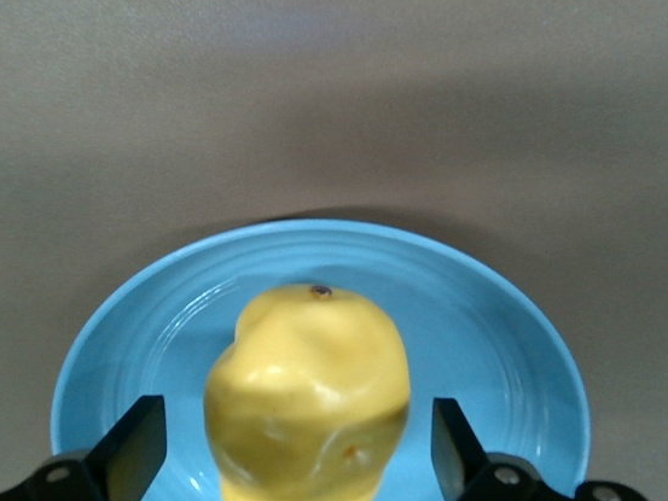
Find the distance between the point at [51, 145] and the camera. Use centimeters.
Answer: Estimated at 16.5 centimeters.
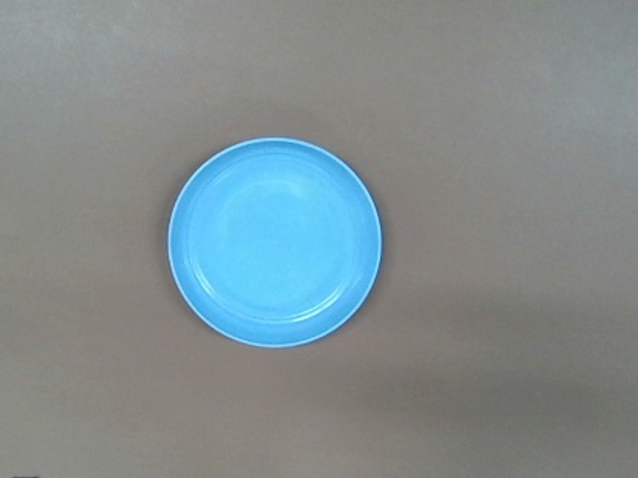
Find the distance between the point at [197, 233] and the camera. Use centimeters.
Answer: Estimated at 56.5 centimeters.
